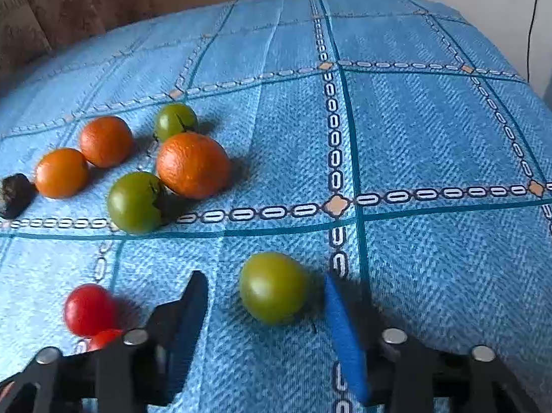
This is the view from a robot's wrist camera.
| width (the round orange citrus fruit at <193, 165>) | 4.0 centimetres |
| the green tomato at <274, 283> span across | 2.6 centimetres |
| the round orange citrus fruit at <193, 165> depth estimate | 14.9 centimetres |
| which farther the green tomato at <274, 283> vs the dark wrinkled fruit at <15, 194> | the dark wrinkled fruit |
